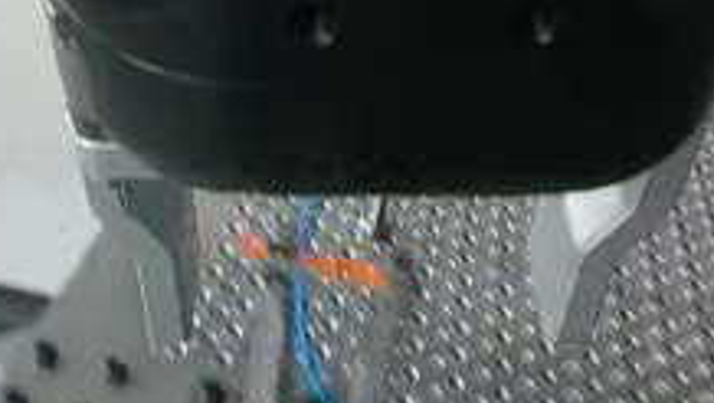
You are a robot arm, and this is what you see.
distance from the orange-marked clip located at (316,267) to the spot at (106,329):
105mm
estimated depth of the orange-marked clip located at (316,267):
475mm
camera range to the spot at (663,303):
517mm
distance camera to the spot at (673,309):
512mm
